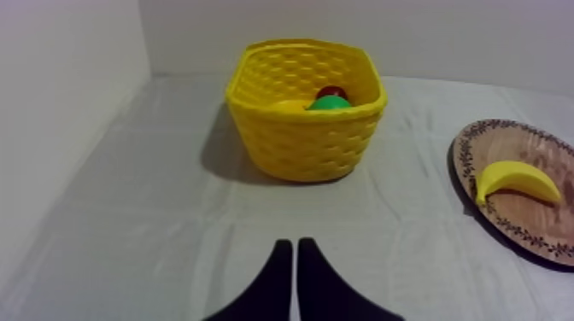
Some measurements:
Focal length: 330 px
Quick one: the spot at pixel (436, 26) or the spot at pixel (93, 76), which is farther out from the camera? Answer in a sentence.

When the spot at pixel (93, 76) and the spot at pixel (436, 26) are compared by camera distance, the farther is the spot at pixel (436, 26).

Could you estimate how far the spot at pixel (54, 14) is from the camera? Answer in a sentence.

From the look of it, the spot at pixel (54, 14) is 34.6 cm from the camera.

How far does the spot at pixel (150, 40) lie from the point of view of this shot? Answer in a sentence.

The spot at pixel (150, 40) is at a depth of 63.0 cm.

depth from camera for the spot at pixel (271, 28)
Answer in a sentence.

The camera sees the spot at pixel (271, 28) at a depth of 60.9 cm.

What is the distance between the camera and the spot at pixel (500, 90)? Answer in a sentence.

The spot at pixel (500, 90) has a depth from the camera of 59.1 cm.

